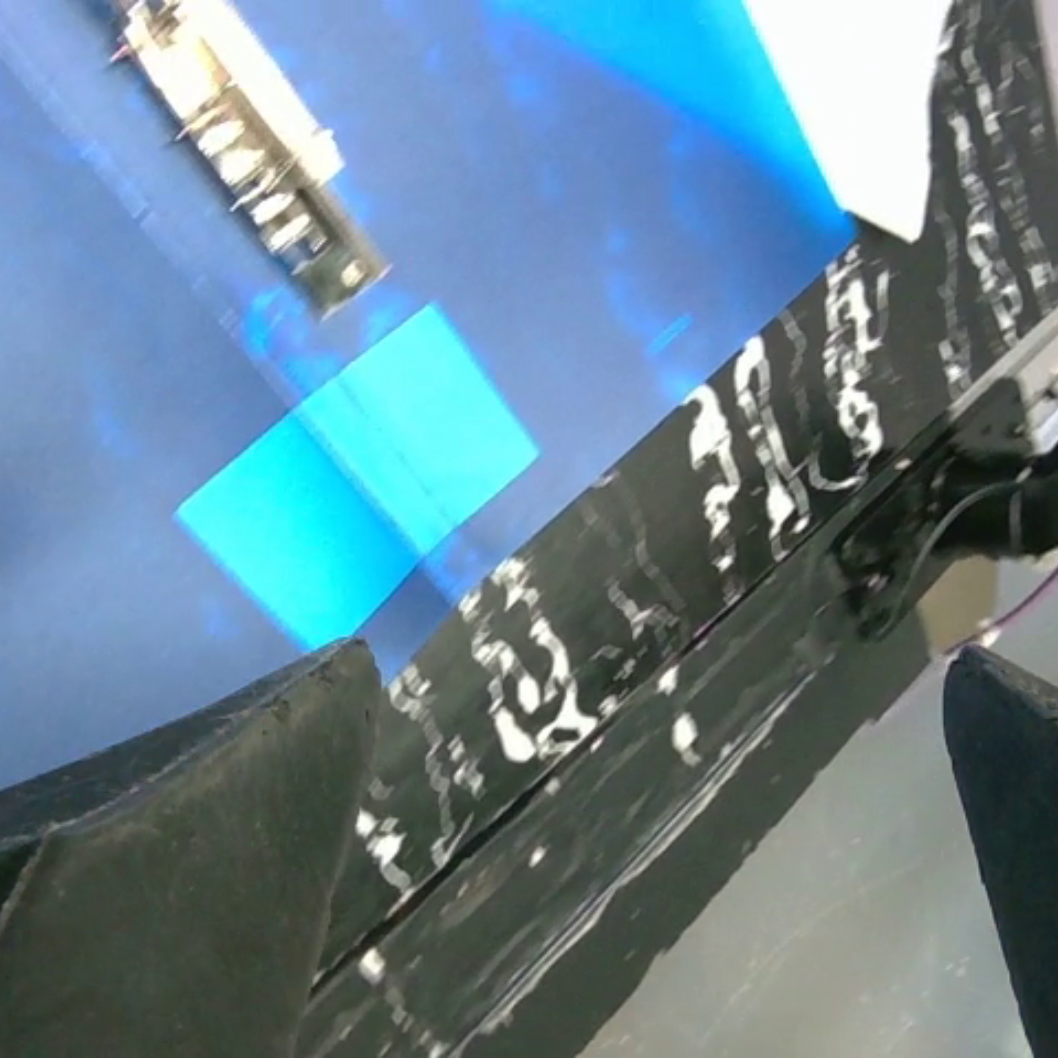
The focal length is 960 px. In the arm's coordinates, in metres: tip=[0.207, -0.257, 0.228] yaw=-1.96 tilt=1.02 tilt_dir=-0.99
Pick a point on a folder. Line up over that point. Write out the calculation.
Folder: pixel (20, 331)
Where the gripper would land: (215, 543)
Gap right in the image ≈ -0.050 m
Gap up in the image ≈ 0.063 m
Image right, in the arm's axes = (cos(yaw), sin(yaw)) = (cos(-1.96), sin(-1.96)) = (-0.379, -0.925)
Image up, in the arm's axes = (-sin(yaw), cos(yaw)) = (0.925, -0.379)
Move = gap right × image right + gap up × image up = -0.050 × (-0.379, -0.925) + 0.063 × (0.925, -0.379) = (0.077, 0.022) m
Target = tip + move = (0.207, -0.257) + (0.077, 0.022) = (0.284, -0.235) m
Length of the move = √(0.077² + 0.022²) = 0.080 m
Lined up to begin with (within 0.02 m)? 0.080 ≥ 0.02, so no
